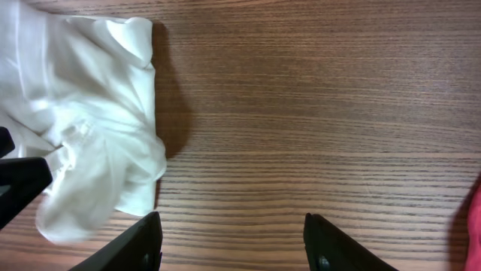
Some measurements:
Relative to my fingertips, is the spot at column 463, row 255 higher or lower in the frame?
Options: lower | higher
lower
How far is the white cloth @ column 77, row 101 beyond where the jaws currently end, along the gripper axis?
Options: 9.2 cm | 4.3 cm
9.2 cm
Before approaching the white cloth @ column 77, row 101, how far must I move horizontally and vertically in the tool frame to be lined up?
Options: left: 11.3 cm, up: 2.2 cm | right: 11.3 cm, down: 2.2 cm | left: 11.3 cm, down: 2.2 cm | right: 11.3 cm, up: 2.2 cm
left: 11.3 cm, up: 2.2 cm
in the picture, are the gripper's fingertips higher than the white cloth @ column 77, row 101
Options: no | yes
no
